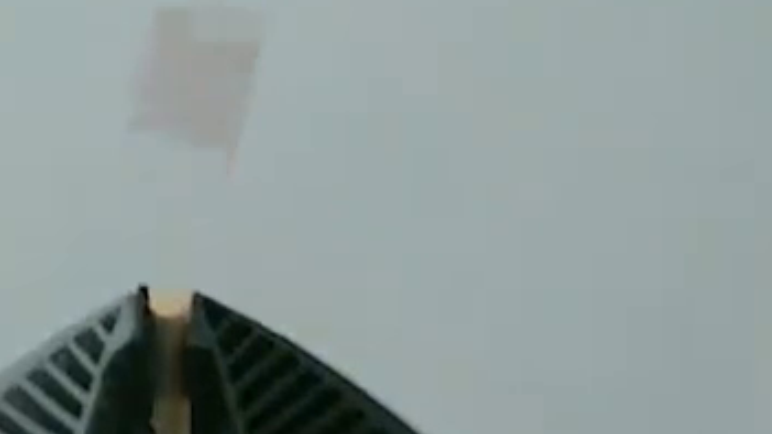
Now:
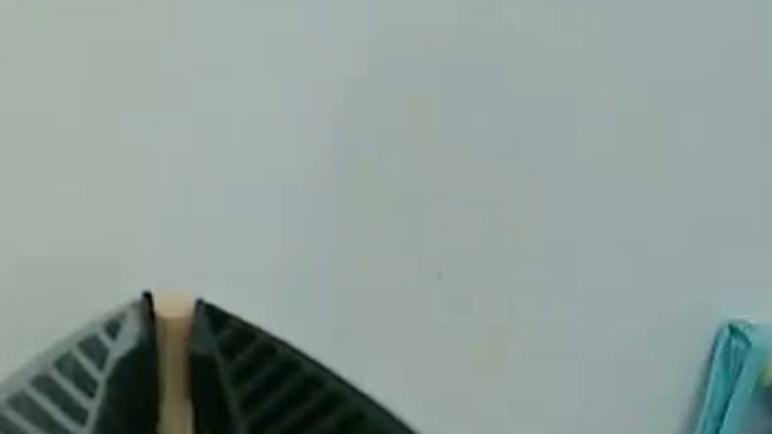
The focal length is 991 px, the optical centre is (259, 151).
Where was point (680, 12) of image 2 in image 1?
[432, 298]
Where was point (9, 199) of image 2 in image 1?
out of view
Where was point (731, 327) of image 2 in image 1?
out of view
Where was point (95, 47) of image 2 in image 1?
out of view
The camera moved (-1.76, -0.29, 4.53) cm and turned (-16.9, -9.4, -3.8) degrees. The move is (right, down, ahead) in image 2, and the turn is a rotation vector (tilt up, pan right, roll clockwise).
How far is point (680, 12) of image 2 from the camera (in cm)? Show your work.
Same point in image 1: (432, 298)
Lens distortion: small
With the camera's turn undone = (432, 298) rotated by (16.9, 9.4, 3.8) degrees = (606, 20)
Parallax in x = 606 − 680 = -74 px
Pixels from centre = 606 − 259 = 347 px
Depth = (focal length × move right − pixels from centre × move ahead) ÷ parallax = (991 × (-1.76) − 347 × 4.53) ÷ (-74) = (-1744.16 − 1571.91) ÷ (-74) = -3316.07 ÷ (-74) = 44.8 cm
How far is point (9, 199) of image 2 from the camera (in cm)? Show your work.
Same point in image 1: out of view, so can't triangulate
Depth by eye ≈ 42.9 cm
